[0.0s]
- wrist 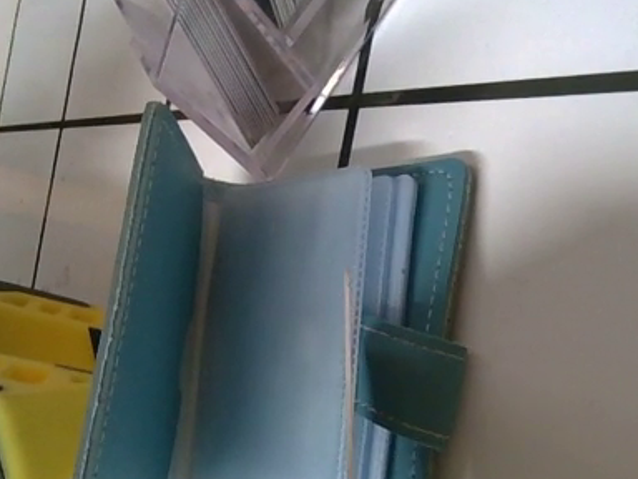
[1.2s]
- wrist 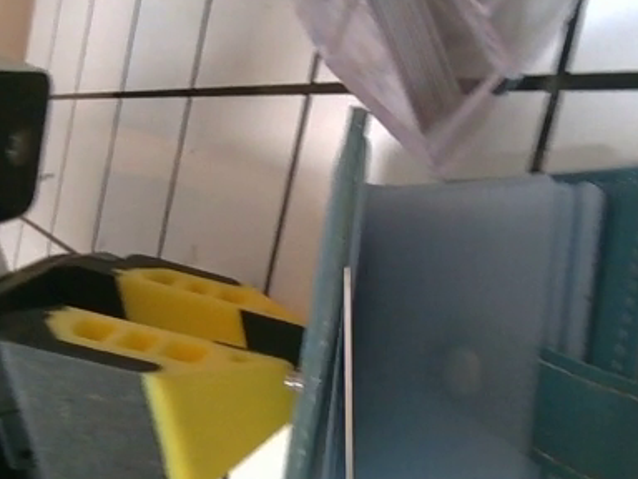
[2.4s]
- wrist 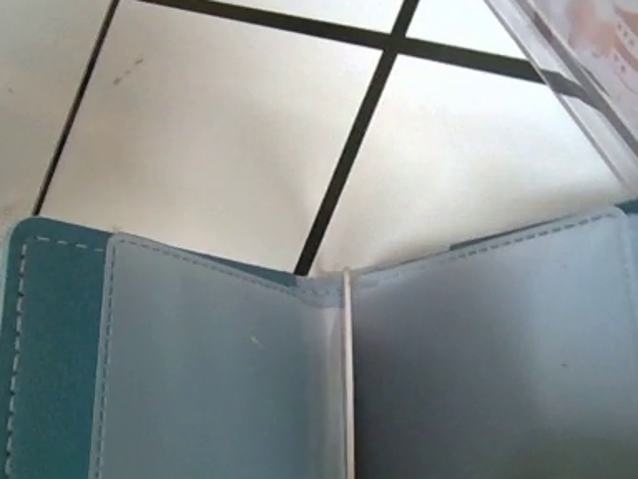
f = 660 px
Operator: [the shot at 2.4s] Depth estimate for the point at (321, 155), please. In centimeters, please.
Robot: around 15.3 cm
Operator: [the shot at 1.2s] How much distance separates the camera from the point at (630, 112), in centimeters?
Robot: around 13.0 cm
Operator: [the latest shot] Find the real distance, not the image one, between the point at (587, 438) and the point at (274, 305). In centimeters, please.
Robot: around 6.2 cm
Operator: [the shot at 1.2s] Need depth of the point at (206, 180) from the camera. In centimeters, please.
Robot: around 28.1 cm
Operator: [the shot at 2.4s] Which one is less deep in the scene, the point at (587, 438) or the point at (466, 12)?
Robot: the point at (587, 438)
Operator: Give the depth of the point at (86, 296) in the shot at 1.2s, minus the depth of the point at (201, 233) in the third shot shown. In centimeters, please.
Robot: 3.5 cm
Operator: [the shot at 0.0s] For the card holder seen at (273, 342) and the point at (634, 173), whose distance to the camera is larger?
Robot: the card holder seen at (273, 342)
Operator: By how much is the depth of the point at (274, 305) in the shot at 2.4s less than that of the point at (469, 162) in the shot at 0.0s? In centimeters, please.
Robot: 2.0 cm
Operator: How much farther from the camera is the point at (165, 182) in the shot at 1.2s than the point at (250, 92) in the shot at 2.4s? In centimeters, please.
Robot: 14.9 cm
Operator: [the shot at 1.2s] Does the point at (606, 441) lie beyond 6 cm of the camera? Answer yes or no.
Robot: yes
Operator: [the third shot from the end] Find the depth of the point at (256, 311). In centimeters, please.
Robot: around 16.3 cm
